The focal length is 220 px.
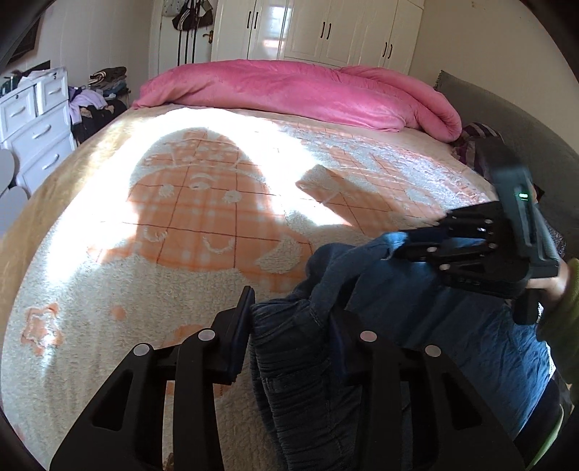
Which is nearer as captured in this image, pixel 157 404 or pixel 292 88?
pixel 157 404

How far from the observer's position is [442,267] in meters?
0.150

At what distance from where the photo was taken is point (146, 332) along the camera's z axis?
138 millimetres

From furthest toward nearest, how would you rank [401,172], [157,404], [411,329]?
[401,172]
[411,329]
[157,404]

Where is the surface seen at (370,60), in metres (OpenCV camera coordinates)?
(0.962, -2.070, 1.842)

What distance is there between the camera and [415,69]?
5.834 ft

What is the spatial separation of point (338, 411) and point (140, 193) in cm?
32.3

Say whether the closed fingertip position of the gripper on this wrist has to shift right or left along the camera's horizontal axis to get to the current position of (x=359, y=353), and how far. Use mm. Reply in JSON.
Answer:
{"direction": "right", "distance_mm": 26}

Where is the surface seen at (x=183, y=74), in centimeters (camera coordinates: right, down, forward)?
(-33.7, -53.3, 52.0)

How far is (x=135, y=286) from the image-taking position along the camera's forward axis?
16.3 cm

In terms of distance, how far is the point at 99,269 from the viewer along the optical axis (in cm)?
16.2

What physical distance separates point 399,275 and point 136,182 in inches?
13.67

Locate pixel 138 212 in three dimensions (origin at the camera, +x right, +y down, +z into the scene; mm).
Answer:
(-180, -31, 224)

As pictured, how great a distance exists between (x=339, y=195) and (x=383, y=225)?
0.255 ft

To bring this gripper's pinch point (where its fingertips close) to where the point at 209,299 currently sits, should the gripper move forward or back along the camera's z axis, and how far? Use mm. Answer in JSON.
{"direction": "forward", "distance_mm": 42}

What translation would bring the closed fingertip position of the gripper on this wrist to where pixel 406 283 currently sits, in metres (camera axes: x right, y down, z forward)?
(0.101, 0.004, 0.037)

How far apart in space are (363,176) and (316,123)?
32.7 cm

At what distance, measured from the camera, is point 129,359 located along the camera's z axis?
5.4 cm

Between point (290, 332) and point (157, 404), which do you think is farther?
point (290, 332)

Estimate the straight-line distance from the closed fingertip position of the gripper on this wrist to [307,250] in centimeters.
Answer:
10.3

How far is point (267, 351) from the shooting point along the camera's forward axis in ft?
0.335

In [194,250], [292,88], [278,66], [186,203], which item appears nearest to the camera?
[194,250]

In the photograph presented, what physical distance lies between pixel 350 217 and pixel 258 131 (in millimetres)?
303

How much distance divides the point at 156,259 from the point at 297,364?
0.162m

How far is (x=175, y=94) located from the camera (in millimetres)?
559

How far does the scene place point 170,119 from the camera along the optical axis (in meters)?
0.430

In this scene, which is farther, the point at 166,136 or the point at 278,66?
the point at 278,66
